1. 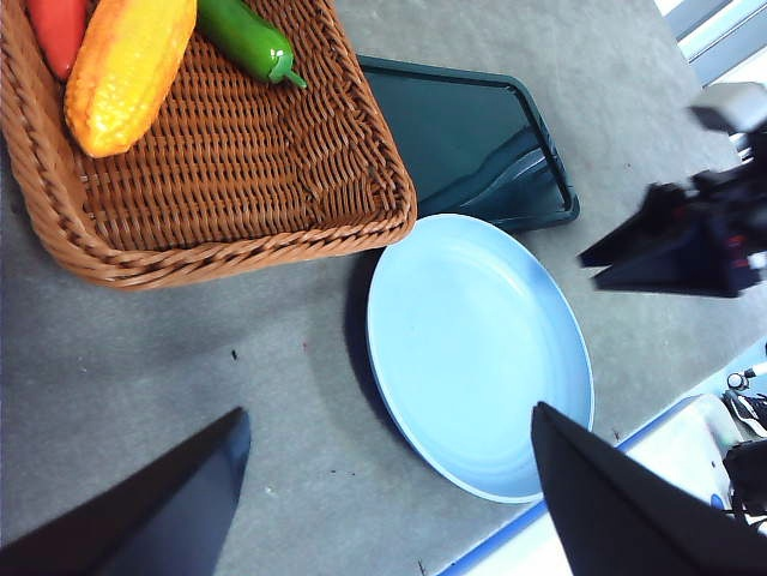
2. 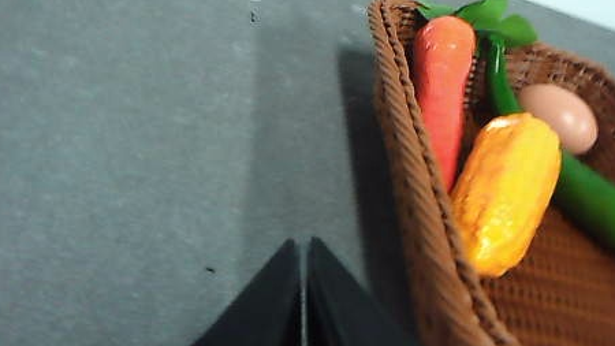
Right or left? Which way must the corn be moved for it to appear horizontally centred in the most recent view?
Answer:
left
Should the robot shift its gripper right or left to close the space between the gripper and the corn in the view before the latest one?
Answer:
left
